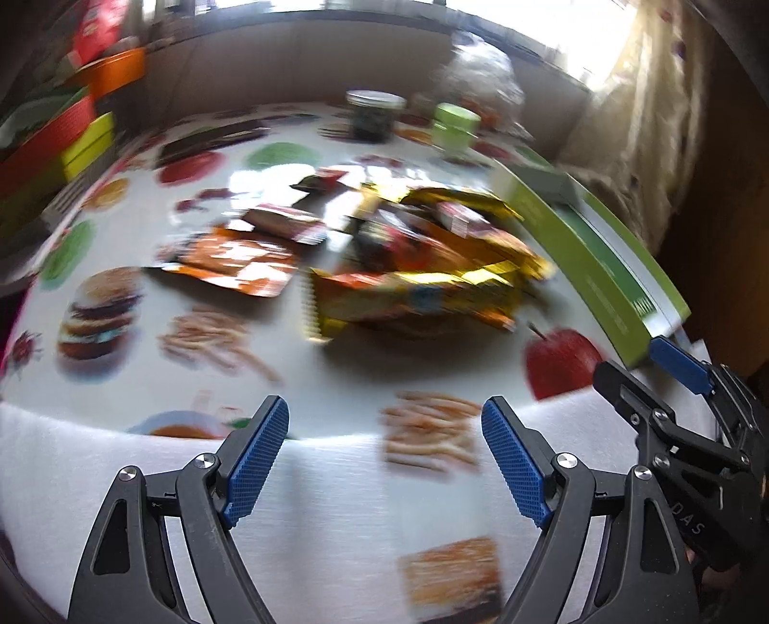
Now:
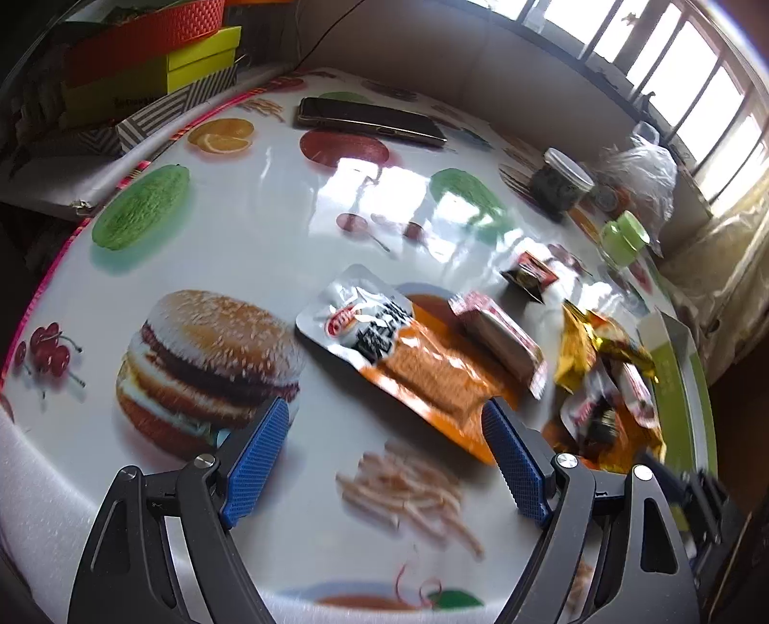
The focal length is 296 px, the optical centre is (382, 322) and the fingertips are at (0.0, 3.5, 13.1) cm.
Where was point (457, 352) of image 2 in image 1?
[241, 240]
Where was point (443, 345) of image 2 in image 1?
[230, 240]
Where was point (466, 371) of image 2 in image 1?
[244, 247]
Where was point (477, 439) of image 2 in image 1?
[246, 280]
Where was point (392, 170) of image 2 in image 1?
[217, 165]
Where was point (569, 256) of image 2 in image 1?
[382, 158]
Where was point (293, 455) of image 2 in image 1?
[136, 332]
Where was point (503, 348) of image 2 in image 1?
[272, 223]
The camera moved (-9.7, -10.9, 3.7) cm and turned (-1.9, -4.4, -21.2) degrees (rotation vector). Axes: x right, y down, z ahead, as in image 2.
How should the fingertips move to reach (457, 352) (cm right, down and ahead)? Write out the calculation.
Same point in image 1: (241, 240)
Lens distortion: too large to triangulate
Depth ≈ 15.1 cm
Right of the camera = (x − centre x) × depth / focal length = (457 − 382) × 15.1 / 296 = 3.8 cm
Down from the camera = (y − centre y) × depth / focal length = (352 − 322) × 15.1 / 296 = 1.5 cm
From the fingertips = (right, down, depth) − fingertips = (3.8, 1.5, 15.1) − (0.0, 3.5, 13.1) = (3.8, -2.0, 2.0) cm
Would closing now pinch that exact spot? no
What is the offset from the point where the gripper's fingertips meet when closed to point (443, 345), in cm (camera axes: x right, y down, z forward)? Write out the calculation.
Same point in image 1: (230, 240)
Lens distortion: too large to triangulate
Depth ≈ 15.0 cm
Right of the camera = (x − centre x) × depth / focal length = (443 − 382) × 15.0 / 296 = 3.1 cm
Down from the camera = (y − centre y) × depth / focal length = (345 − 322) × 15.0 / 296 = 1.2 cm
From the fingertips = (right, down, depth) − fingertips = (3.1, 1.2, 15.0) − (0.0, 3.5, 13.1) = (3.1, -2.3, 1.9) cm
Would closing now pinch that exact spot? no
